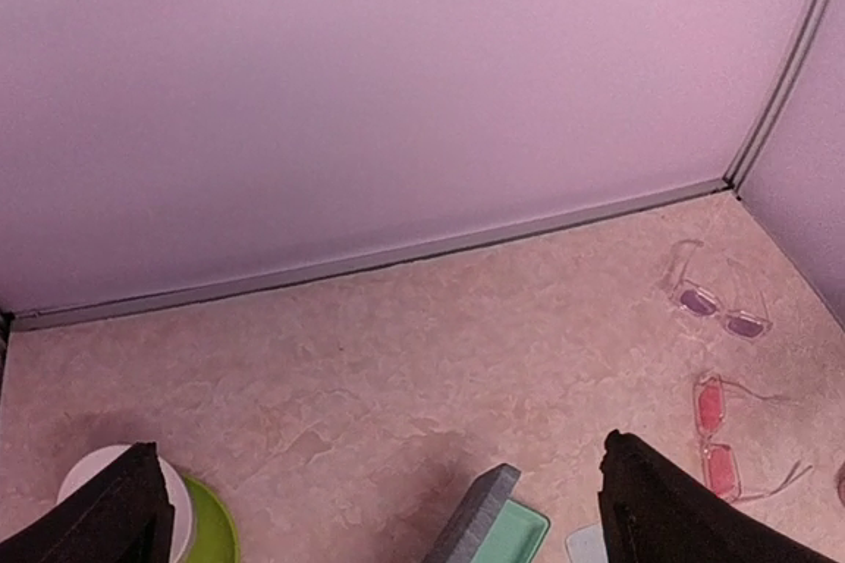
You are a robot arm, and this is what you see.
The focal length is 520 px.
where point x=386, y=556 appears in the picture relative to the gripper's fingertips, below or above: Below.
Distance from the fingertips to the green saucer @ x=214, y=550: 37.7 cm.
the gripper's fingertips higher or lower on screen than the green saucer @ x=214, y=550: Higher.
